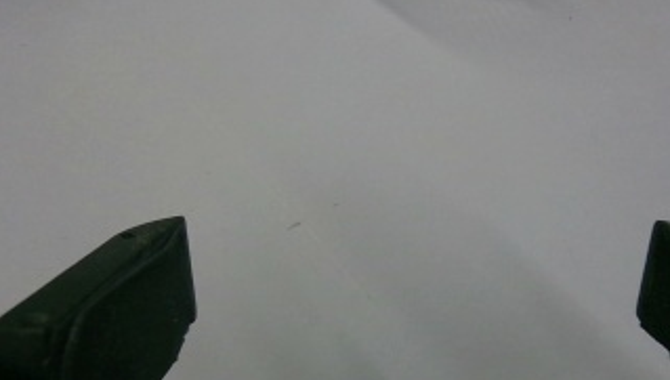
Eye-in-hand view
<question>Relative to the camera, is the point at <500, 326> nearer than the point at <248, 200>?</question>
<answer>yes</answer>
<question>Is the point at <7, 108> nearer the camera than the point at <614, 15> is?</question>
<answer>yes</answer>
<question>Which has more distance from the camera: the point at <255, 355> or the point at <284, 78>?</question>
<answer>the point at <284, 78></answer>
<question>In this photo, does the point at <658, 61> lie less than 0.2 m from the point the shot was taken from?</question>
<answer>no</answer>
